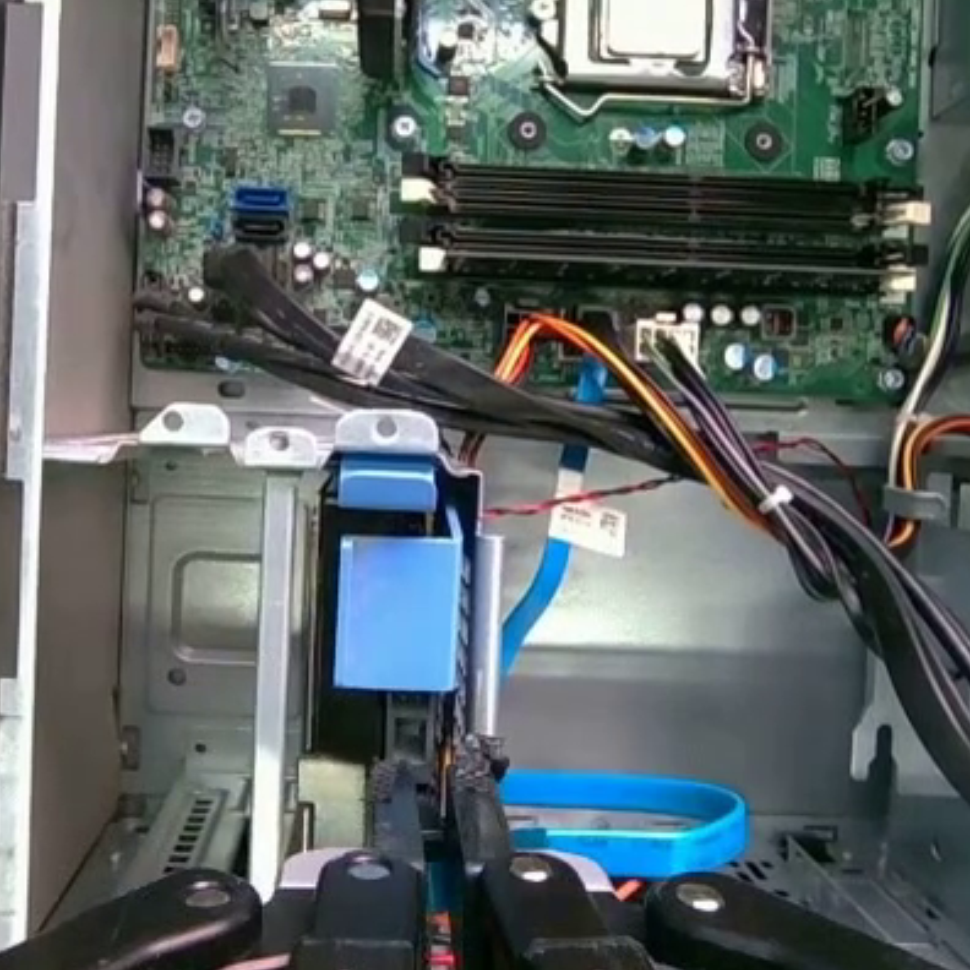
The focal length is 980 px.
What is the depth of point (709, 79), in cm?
29.9
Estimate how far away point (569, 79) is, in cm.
30.0
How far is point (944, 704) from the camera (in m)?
0.20
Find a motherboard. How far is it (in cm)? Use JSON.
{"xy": [488, 74], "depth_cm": 30.3}
